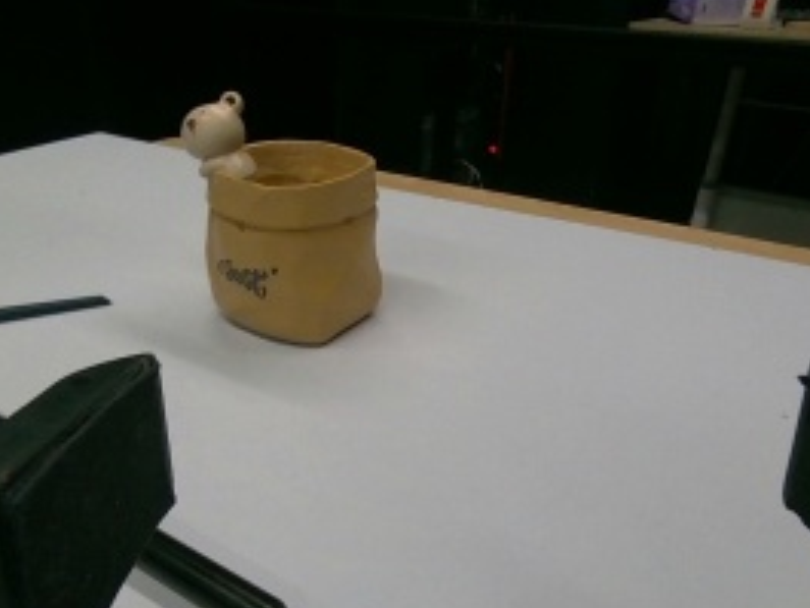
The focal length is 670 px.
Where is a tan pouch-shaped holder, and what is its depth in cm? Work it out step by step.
Position in the image: (294, 276)
Edge pixels: (209, 242), (374, 242)
Apparent size = 374 - 209 = 165 px
True size ≈ 7.5 cm
Distance from the camera = focal length * true size / apparent size = 670 * 7.5 / 165 = 30.5 cm
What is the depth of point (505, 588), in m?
0.19
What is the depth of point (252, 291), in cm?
30.0
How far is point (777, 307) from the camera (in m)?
0.35
